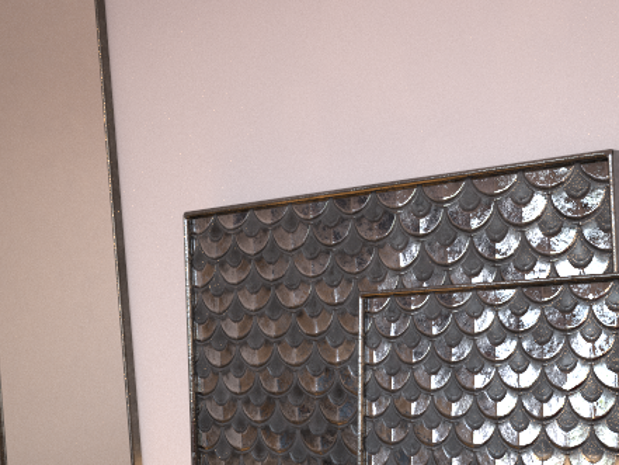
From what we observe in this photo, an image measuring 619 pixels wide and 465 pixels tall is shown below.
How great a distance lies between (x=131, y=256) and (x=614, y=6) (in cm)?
161

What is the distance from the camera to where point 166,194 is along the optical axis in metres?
3.34

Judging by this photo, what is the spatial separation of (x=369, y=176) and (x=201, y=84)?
63cm

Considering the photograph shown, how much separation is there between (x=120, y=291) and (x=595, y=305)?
1616 mm

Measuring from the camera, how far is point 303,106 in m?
2.96

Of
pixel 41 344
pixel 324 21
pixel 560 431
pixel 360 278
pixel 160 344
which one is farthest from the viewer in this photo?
pixel 41 344

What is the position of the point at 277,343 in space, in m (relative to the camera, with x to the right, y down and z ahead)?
(-0.07, 0.26, 2.90)

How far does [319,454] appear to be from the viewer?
2.79 m

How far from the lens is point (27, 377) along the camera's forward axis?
3.81 metres

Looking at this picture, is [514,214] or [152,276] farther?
[152,276]

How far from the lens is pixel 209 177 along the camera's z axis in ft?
10.5

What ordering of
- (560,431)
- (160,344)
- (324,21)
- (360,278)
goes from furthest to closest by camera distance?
(160,344), (324,21), (360,278), (560,431)

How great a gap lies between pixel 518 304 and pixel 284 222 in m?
0.75

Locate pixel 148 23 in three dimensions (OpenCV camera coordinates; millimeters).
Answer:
(-417, -547, 3369)

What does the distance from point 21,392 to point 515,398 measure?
6.47 ft

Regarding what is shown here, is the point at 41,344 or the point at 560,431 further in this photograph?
the point at 41,344

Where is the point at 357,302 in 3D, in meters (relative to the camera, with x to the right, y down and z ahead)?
(0.10, 0.15, 2.72)

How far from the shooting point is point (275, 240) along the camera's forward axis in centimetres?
292

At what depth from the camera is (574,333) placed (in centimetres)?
222

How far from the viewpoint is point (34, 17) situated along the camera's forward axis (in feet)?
12.2

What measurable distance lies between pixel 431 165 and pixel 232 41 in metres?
0.71

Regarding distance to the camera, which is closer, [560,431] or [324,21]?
[560,431]

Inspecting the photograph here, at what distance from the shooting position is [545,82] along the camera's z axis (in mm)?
2464
